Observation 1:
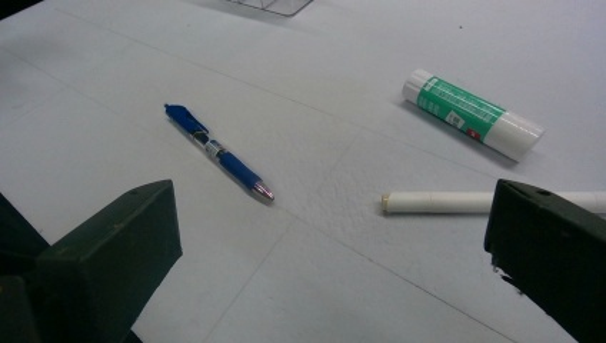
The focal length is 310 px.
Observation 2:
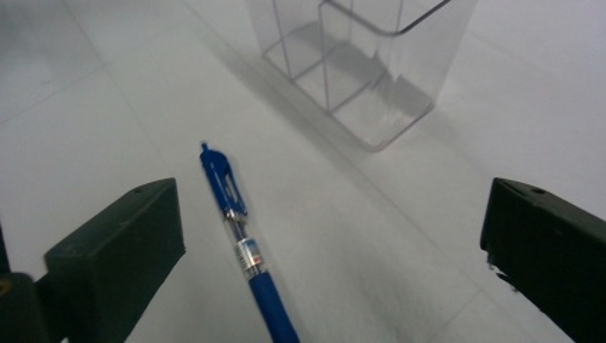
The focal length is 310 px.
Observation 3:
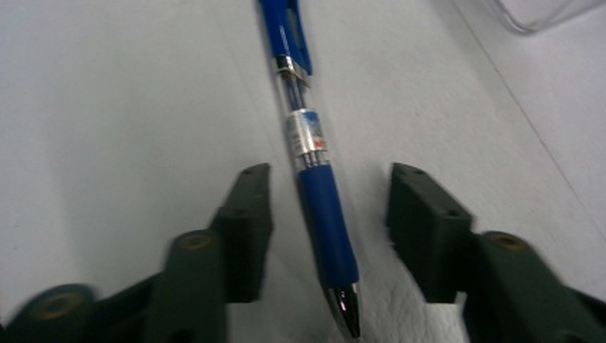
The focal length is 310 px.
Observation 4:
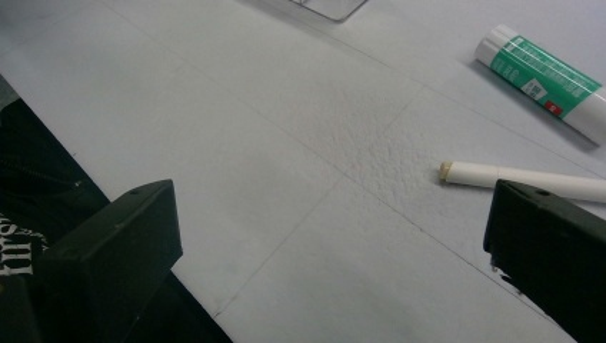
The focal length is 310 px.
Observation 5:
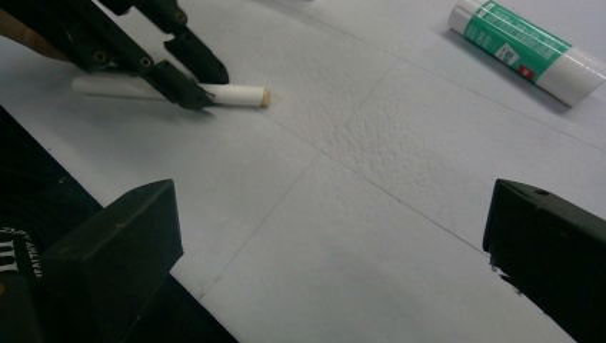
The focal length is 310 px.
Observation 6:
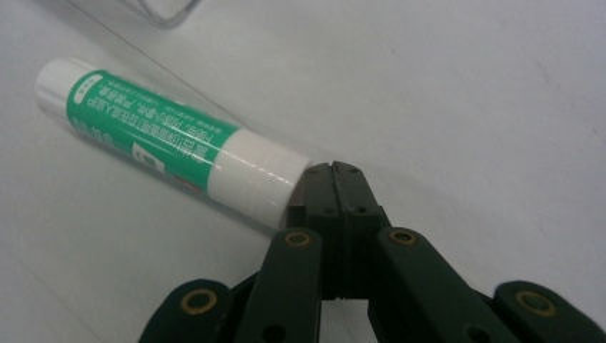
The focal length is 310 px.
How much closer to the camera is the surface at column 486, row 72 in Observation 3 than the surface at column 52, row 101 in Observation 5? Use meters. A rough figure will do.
0.11 m.
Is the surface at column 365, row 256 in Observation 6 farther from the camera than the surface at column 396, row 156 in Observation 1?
No.
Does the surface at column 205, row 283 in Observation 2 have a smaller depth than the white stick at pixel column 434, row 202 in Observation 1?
Yes.
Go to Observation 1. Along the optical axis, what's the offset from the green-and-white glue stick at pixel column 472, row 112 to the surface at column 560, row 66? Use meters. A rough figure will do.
Around 0.05 m.
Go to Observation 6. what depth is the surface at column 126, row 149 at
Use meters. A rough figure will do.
Around 0.11 m.
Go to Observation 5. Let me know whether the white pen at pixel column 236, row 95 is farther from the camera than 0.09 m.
Yes.
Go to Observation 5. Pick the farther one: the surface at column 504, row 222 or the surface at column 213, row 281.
The surface at column 213, row 281.
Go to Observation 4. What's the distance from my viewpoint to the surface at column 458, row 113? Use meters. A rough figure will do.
Around 0.21 m.
